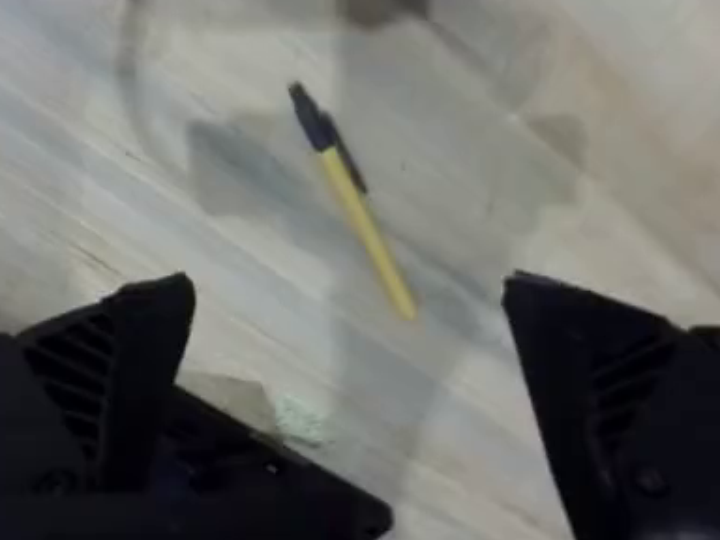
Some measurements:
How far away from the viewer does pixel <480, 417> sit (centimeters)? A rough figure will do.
I'd say 43 cm.

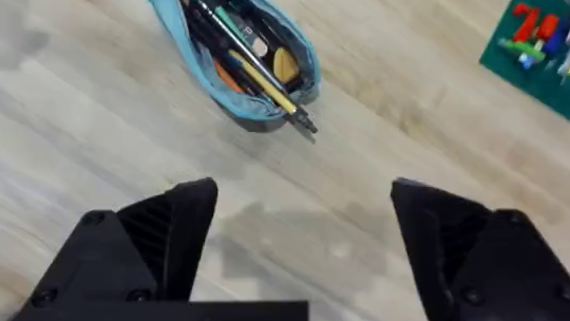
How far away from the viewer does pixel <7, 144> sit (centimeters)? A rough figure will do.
I'd say 44 cm.

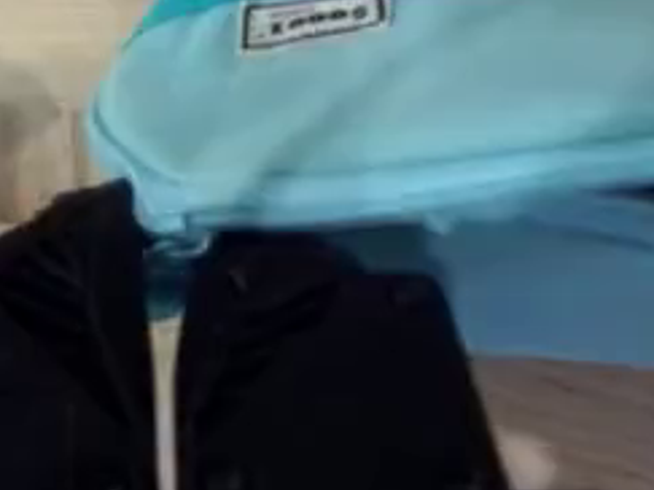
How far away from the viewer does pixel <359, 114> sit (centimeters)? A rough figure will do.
I'd say 20 cm.

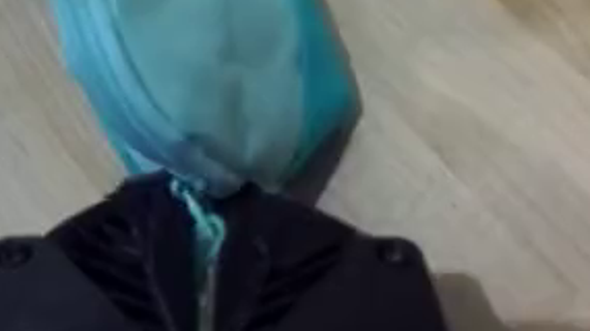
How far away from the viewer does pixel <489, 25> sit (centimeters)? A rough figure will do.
I'd say 24 cm.

